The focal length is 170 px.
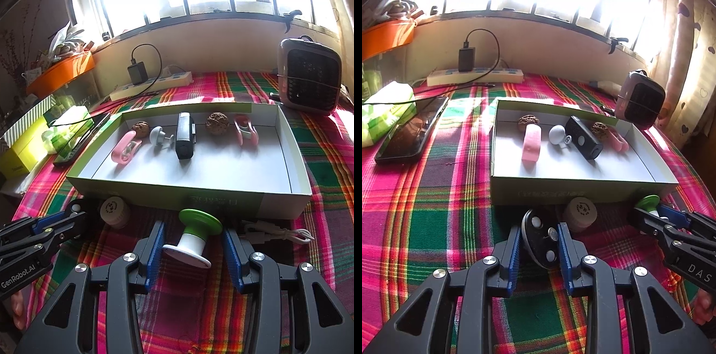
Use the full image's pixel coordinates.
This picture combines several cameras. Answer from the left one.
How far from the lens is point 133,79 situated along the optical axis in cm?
42.7

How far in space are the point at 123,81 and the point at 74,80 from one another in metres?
0.190

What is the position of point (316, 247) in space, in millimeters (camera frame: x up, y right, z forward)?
(-56, 110, 90)

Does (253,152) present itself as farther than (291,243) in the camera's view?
Yes

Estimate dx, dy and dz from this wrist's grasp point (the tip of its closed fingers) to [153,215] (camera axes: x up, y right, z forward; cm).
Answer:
(0.6, -3.4, 2.4)

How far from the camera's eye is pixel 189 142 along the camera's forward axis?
173mm

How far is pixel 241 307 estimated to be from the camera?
3.21 inches

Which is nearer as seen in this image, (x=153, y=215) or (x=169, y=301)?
(x=169, y=301)

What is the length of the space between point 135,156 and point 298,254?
21.2cm

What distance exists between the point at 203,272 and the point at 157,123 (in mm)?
215

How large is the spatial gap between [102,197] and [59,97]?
486 mm

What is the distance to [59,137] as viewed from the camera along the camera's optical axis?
0.999ft

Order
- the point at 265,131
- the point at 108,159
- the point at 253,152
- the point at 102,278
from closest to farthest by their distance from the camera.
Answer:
1. the point at 102,278
2. the point at 253,152
3. the point at 265,131
4. the point at 108,159

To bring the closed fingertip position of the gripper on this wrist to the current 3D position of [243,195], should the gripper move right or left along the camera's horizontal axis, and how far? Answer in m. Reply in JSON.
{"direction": "right", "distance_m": 0.031}

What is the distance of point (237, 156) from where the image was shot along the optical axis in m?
0.174

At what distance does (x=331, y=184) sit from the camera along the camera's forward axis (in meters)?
0.120

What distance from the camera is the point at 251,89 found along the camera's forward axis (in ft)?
1.028

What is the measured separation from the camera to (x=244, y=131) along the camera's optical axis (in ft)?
0.609

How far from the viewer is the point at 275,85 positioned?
32.2 cm

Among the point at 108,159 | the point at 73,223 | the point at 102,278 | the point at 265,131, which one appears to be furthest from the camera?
the point at 108,159

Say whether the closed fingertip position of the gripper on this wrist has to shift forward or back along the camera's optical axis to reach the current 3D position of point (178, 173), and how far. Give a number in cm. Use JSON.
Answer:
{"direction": "forward", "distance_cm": 5.0}

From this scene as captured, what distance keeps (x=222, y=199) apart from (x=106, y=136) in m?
0.195

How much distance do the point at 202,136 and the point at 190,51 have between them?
0.407 meters

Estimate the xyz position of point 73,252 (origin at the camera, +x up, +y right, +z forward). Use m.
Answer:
(-0.078, -0.113, 0.141)

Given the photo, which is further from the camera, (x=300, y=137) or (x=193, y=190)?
(x=300, y=137)

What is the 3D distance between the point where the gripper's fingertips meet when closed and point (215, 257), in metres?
0.029

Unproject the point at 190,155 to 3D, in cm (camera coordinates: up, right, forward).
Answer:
(2.4, 1.5, 18.5)
